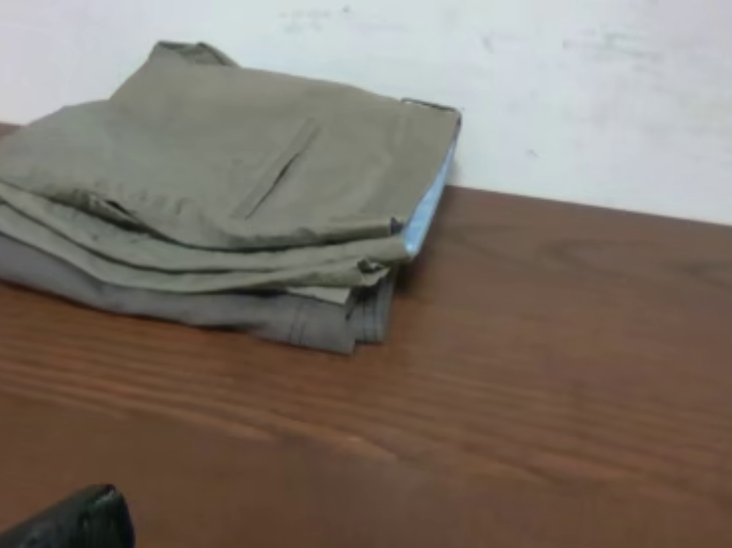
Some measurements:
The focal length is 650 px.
Compute the depth of pixel (477, 176) in camera coordinates. I need it in centimetres. Use a full sentence.
Pixel (477, 176) has a depth from the camera of 59.5 centimetres.

is the camera less than 100 centimetres away from pixel (653, 206)
Yes

Need depth of the white wall at (595, 46) from the camera. I need it in centimetres. Use a full sentence.
The scene depth at the white wall at (595, 46) is 51.5 centimetres.

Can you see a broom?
No

